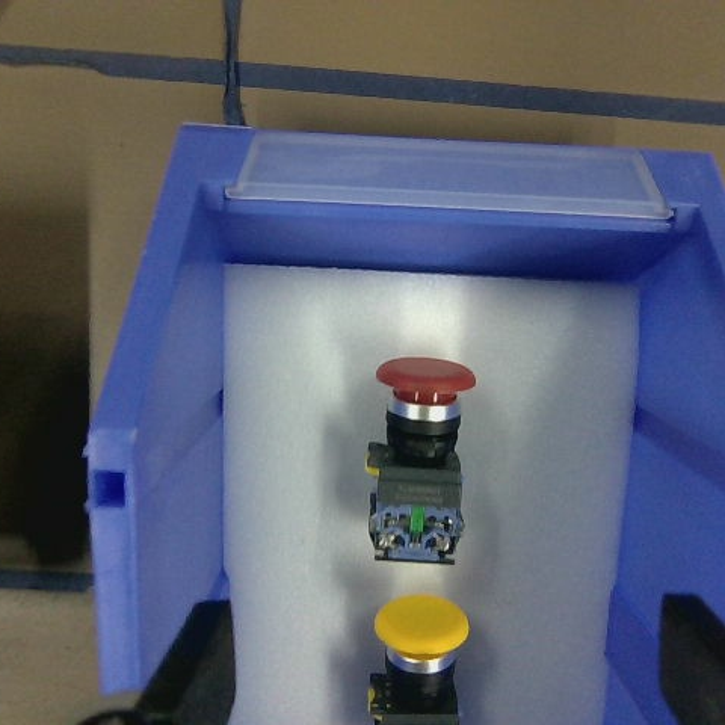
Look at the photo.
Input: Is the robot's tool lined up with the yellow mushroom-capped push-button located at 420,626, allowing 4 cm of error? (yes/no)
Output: No
